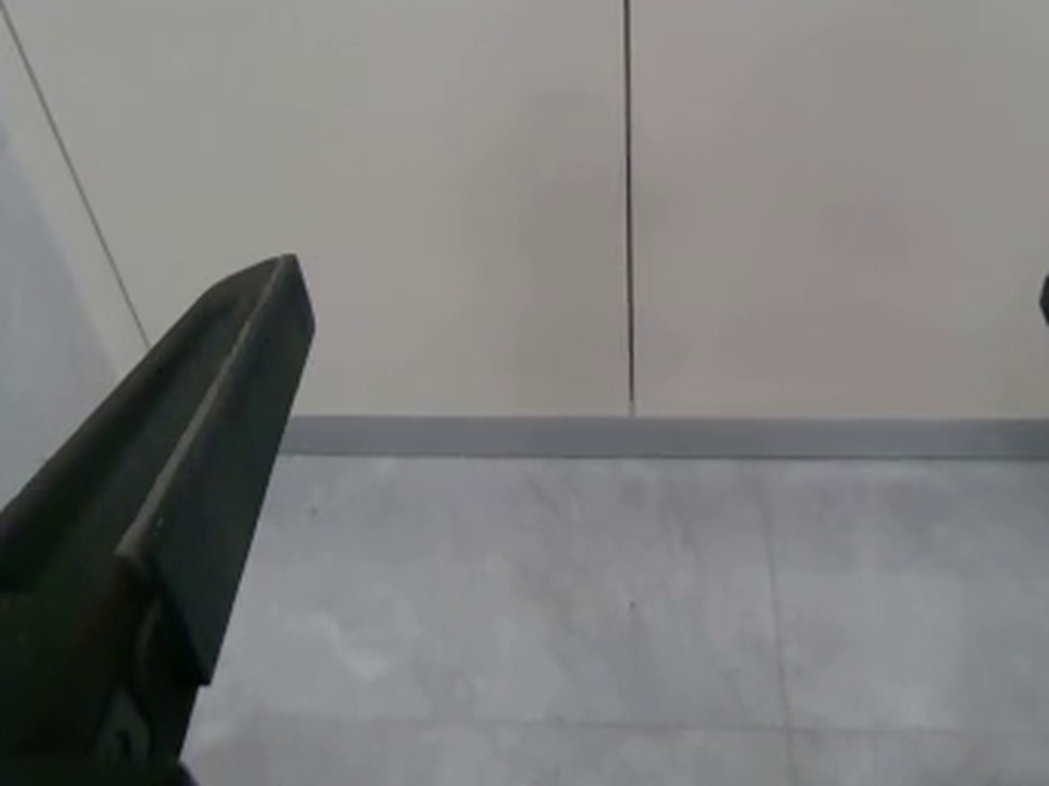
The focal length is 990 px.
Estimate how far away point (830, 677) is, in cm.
81.9
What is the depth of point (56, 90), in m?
0.667
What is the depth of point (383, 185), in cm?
72.2
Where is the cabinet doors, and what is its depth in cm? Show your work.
Position in the image: (613, 71)
Endpoints: (44, 90), (625, 90)
Size in pixels = 625 - 44 = 581 px
Real size ≈ 39.6 cm
Distance = focal length * real size / size in pixels = 990 * 39.6 / 581 = 67.5 cm
